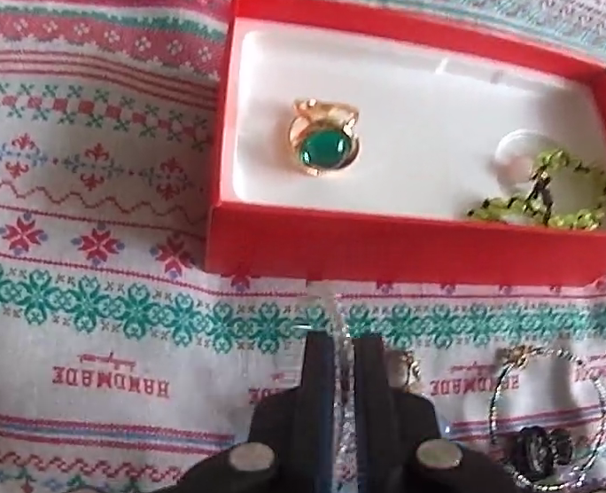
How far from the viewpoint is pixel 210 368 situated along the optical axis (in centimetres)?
19.5

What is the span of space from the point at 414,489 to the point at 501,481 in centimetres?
1.3

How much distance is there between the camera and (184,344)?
191 millimetres

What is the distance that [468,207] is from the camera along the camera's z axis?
0.663 ft

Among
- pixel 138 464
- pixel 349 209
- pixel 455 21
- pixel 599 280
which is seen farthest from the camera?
pixel 455 21

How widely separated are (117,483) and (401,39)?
0.666 ft

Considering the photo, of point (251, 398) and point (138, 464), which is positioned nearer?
point (138, 464)

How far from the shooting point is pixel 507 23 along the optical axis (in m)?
0.277

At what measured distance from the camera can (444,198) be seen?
201mm

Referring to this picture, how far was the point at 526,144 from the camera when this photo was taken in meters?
0.222

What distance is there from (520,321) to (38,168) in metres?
0.210

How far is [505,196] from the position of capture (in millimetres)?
210

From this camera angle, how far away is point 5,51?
203mm

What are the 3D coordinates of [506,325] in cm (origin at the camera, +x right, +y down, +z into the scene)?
(8.7, 3.5, 22.3)

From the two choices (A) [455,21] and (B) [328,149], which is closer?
(B) [328,149]

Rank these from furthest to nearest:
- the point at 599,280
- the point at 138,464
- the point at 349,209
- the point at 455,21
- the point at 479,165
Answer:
the point at 455,21
the point at 599,280
the point at 479,165
the point at 349,209
the point at 138,464

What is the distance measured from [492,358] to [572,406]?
0.047 meters

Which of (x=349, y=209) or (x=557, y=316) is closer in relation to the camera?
(x=349, y=209)

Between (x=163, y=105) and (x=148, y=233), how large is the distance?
0.062 metres

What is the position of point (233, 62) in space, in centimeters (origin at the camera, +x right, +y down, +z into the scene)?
(-2.7, -6.8, 19.4)

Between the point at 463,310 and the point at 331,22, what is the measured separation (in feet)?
0.430

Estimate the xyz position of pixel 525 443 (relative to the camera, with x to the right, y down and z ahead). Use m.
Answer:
(0.090, 0.082, 0.200)

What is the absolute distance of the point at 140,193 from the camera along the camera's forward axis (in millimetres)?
204
